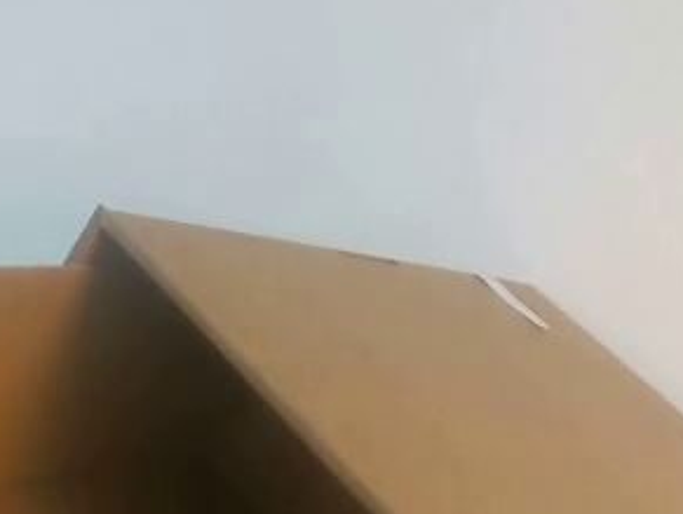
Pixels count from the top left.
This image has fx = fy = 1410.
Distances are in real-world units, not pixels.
Determine the distance from the spot at (350, 257) to the spot at (99, 43).

0.276 meters.

distance camera the spot at (660, 294)

0.679 meters.

how far apart the spot at (660, 294) and the spot at (663, 179)

0.053 meters.

